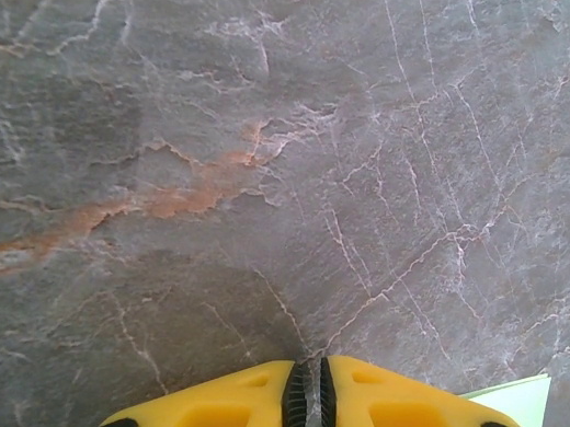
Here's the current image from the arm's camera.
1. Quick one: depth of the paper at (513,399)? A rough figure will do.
0.13 metres
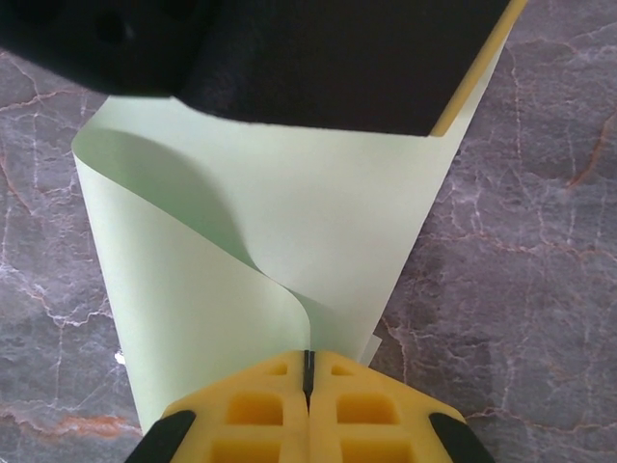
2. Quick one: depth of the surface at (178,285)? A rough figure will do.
0.10 metres
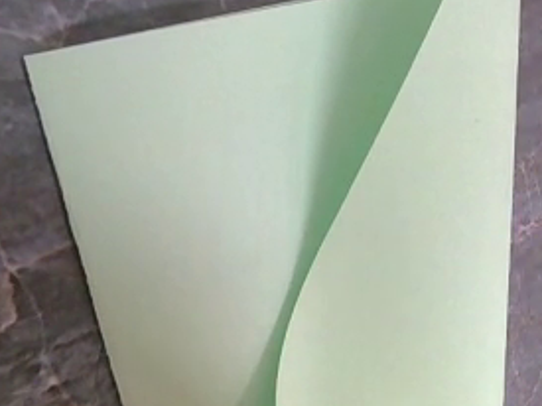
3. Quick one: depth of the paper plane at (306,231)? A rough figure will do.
0.10 metres
